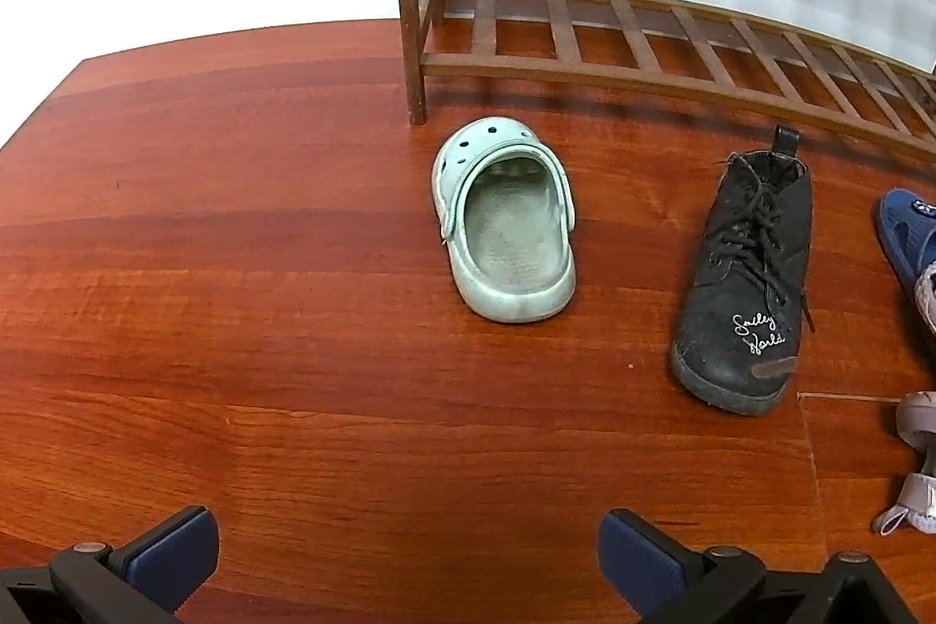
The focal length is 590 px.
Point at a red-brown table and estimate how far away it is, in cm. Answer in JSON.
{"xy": [269, 317], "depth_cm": 35.2}
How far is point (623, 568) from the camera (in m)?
0.112
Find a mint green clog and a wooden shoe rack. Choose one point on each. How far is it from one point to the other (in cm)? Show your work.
Mint green clog: pixel (506, 222), depth ≈ 36.0 cm
Wooden shoe rack: pixel (664, 25), depth ≈ 53.7 cm
Gap in the image plane ≈ 37.6 cm
Depth gap = 53.7 - 36.0 = 17.7 cm
Total distance = √(gap in the image plane² + depth gap²) = √(37.6² + 17.7²) = 41.6 cm
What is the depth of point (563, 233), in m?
0.325
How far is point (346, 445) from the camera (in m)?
0.301
